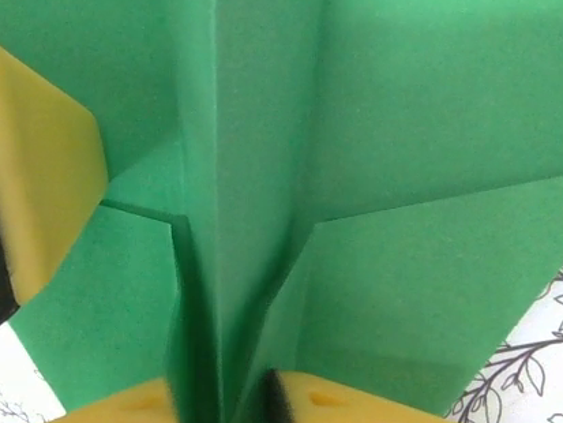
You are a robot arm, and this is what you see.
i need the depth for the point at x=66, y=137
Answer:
82 mm
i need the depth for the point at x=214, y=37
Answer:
80 mm
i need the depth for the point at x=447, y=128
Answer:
98 mm
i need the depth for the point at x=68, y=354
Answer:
104 mm
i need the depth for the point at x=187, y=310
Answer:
97 mm
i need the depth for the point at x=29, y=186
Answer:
66 mm
